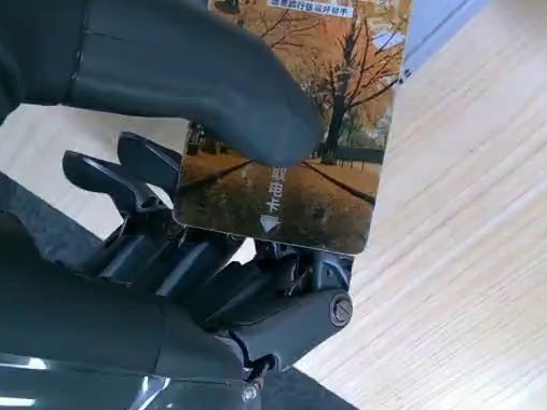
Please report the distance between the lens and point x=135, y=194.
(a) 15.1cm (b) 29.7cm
a
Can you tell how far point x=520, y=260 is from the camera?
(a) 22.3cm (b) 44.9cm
a
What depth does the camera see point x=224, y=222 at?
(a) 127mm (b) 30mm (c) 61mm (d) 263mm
a
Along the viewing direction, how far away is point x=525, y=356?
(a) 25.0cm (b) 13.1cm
a
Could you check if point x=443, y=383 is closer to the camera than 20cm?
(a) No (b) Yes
a
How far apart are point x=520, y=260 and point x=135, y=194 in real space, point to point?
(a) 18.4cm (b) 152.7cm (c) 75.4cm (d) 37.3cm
a
